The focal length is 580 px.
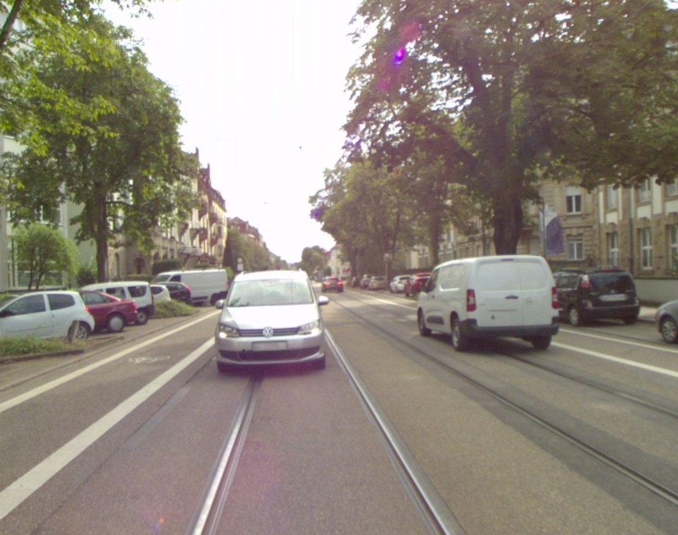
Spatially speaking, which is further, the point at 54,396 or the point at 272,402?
the point at 54,396

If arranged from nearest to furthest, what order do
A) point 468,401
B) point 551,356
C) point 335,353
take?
1. point 468,401
2. point 551,356
3. point 335,353

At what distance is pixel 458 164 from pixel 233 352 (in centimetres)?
1918

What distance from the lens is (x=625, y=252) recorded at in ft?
114

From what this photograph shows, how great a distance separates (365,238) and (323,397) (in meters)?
54.8

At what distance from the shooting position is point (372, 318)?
851 inches

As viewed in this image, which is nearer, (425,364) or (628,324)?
(425,364)

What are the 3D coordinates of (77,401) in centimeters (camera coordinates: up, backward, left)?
(-194, -801, 383)

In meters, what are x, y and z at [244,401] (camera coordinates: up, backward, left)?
(-1.81, -7.72, 1.33)

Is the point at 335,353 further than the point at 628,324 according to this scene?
No

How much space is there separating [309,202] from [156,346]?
57160 mm

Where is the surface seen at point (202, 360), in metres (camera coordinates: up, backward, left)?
(-1.96, -11.95, 2.96)

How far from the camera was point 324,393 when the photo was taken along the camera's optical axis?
8168 mm

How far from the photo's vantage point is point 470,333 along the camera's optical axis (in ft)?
35.1

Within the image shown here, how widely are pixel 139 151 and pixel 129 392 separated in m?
15.6

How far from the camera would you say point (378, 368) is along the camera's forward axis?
33.7 ft

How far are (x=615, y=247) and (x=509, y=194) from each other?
16840mm

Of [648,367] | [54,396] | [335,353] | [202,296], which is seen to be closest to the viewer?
[54,396]

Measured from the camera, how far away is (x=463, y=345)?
36.5 ft

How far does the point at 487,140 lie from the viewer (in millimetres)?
22905

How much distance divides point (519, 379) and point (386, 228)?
147 feet

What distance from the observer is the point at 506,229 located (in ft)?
79.2

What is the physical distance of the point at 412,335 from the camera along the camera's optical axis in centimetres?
1566
